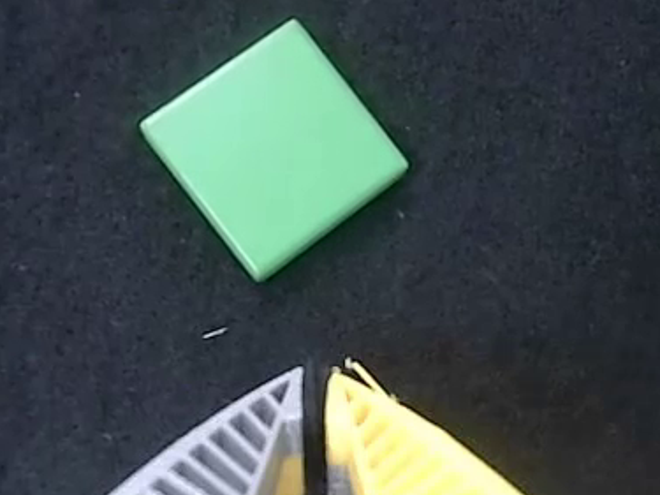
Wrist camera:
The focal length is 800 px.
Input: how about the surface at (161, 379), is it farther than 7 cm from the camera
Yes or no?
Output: Yes.
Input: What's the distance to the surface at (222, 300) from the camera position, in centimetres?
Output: 14.8 cm.
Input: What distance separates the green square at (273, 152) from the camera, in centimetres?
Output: 14.5 cm.
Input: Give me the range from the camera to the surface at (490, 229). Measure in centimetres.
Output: 15.3 cm.
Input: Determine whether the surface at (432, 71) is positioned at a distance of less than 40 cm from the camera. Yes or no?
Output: Yes.
